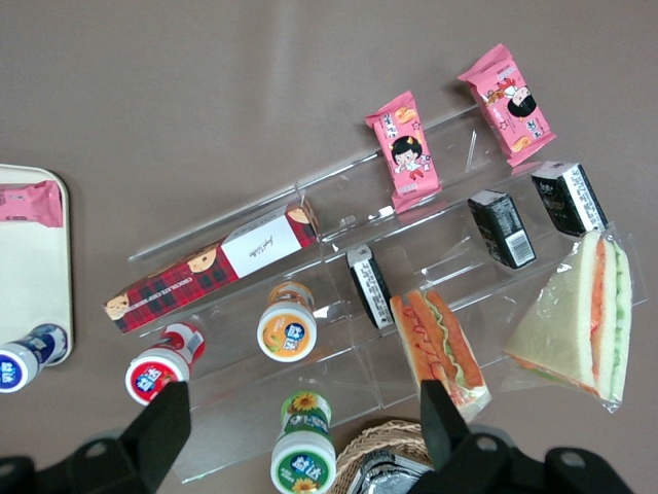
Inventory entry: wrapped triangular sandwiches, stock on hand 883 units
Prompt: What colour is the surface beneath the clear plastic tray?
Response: The surface is a greyish brown.

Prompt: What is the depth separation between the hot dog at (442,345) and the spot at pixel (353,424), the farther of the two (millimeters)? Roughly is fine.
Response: ~254 mm

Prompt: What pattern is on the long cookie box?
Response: The long cookie box has a red and black plaid pattern.

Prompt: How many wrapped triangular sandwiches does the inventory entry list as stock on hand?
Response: 883 units

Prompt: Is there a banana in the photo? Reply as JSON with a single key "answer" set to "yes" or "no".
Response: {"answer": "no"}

